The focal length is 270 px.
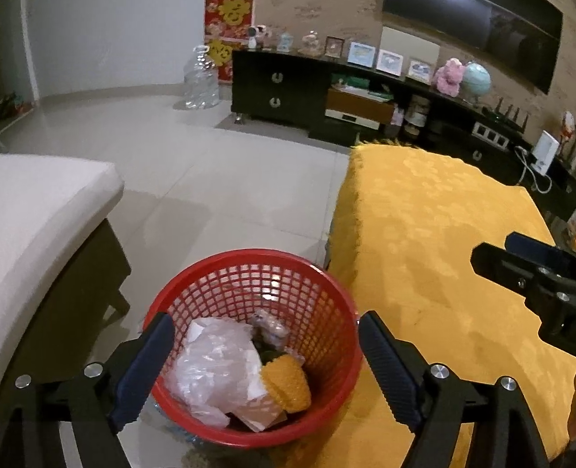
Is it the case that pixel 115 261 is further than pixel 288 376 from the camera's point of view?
Yes

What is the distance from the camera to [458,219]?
0.429 metres

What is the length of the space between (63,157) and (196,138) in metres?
0.991

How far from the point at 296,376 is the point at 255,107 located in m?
1.388

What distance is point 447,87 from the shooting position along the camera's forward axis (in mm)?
1070

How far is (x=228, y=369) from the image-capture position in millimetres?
216

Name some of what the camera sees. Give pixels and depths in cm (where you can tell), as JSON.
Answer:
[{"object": "yellow-clothed table", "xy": [433, 234], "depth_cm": 38.7}, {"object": "yellow foam net", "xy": [287, 382]}, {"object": "crumpled clear plastic bag", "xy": [212, 362]}, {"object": "black TV cabinet", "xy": [309, 92], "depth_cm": 125.9}, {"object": "red mesh basket", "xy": [309, 287]}, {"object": "large water bottle", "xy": [201, 83]}]

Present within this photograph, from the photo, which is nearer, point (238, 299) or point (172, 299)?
point (172, 299)

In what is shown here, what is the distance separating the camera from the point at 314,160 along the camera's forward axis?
49.24 inches

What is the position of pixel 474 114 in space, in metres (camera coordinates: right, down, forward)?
(0.954, -0.608, 1.050)

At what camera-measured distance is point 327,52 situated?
1148mm

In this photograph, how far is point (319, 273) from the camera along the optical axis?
289 mm

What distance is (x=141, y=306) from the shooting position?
647mm

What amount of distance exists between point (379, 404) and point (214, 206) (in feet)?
2.841

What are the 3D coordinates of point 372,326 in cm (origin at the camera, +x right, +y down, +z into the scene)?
(3.5, 3.7, 10.3)

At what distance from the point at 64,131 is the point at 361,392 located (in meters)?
2.238

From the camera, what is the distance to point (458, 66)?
957mm

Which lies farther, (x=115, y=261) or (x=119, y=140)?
(x=119, y=140)
